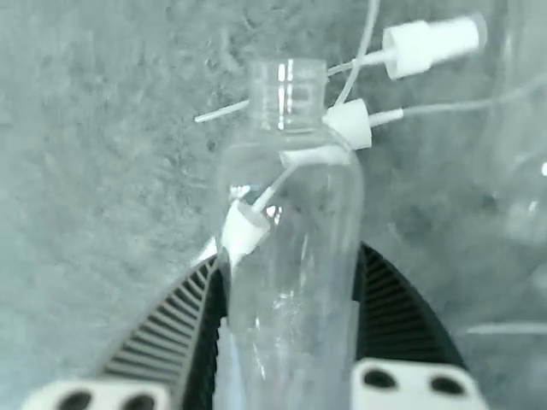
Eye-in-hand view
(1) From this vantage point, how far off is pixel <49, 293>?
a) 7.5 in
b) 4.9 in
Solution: a
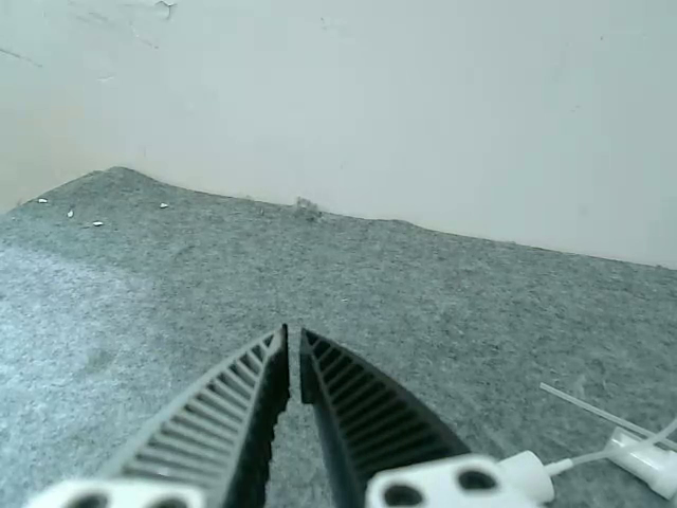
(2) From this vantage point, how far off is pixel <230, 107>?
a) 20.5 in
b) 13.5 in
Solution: a
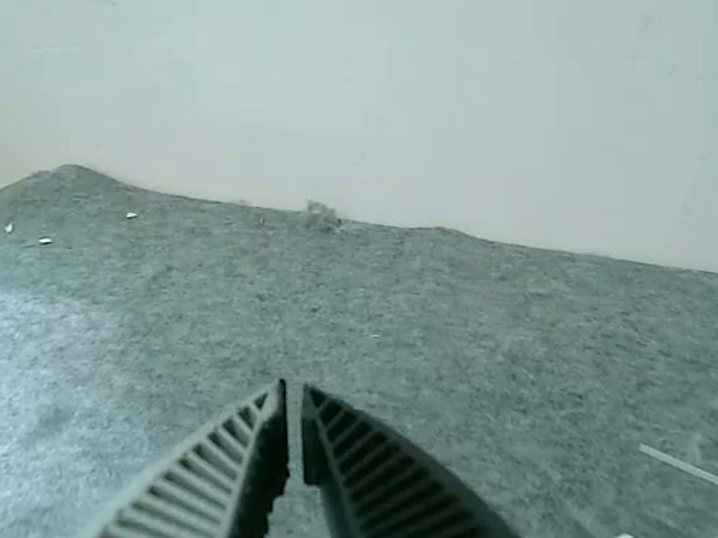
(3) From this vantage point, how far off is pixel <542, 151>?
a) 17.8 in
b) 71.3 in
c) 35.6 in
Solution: a
